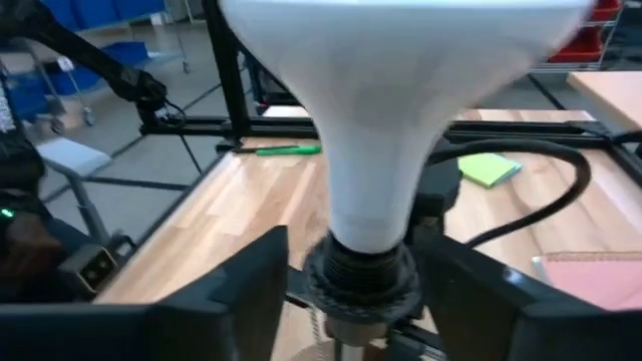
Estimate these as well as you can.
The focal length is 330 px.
the black socket at (361, 276) from fingertips, gripper axes = right: 0.7 cm, down: 3.7 cm, forward: 2.8 cm
